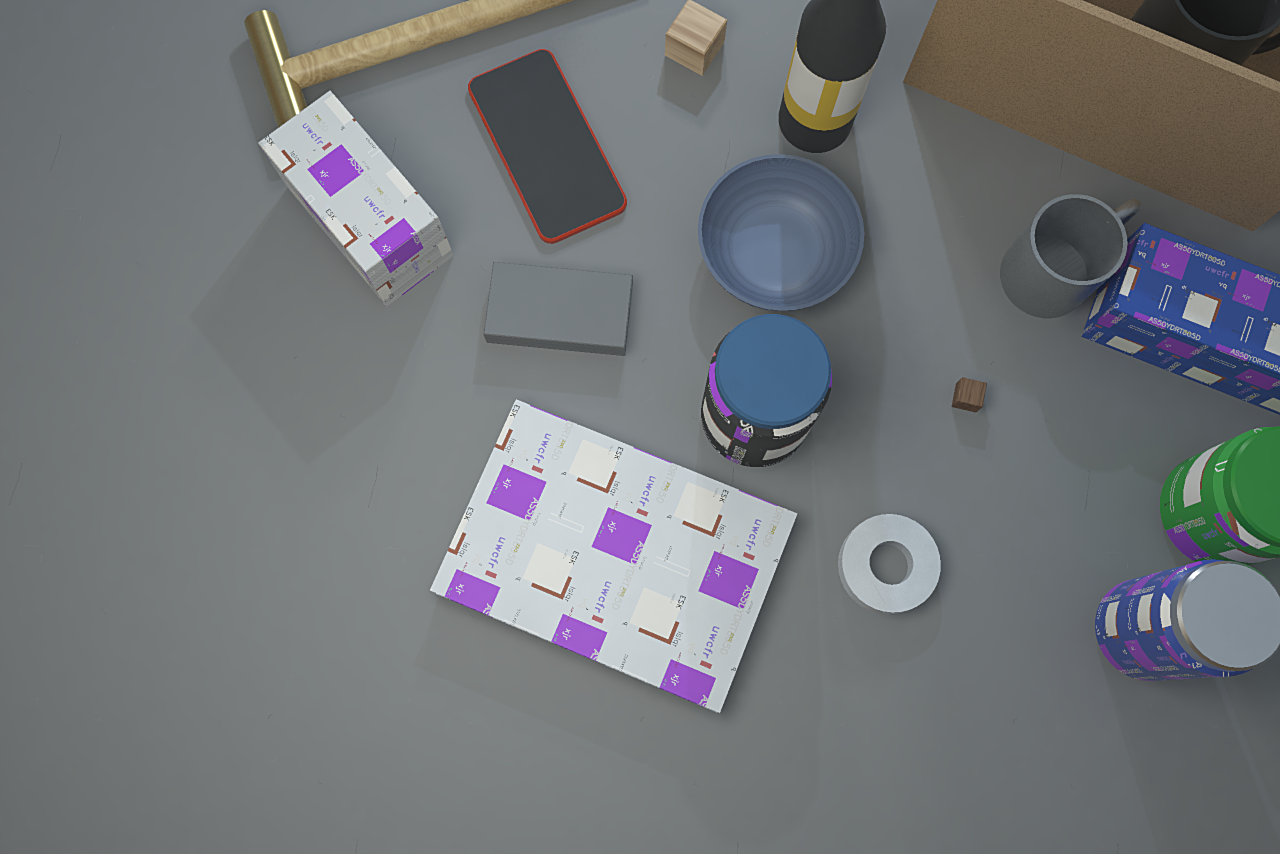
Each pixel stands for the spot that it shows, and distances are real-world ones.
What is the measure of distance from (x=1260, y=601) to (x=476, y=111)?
673mm

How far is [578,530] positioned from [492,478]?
74 millimetres

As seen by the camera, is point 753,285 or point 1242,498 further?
point 753,285

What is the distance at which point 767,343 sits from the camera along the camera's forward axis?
32.12 inches

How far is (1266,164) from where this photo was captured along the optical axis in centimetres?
89.2

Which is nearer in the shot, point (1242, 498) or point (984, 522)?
point (1242, 498)

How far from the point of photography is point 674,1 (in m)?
1.020

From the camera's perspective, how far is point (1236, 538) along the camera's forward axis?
2.729ft

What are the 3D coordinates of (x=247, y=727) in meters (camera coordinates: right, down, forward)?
(-0.282, 0.216, 0.888)

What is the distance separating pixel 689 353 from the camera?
95.2cm

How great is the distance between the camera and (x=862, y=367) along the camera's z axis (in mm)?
950

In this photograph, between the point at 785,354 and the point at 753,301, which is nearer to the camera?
the point at 785,354

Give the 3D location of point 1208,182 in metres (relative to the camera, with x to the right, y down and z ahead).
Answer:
(0.434, -0.187, 0.943)

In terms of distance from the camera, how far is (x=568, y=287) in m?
0.940

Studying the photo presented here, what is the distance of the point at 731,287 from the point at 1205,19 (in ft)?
1.471

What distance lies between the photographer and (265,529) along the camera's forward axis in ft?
3.020

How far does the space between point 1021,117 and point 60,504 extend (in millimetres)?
796
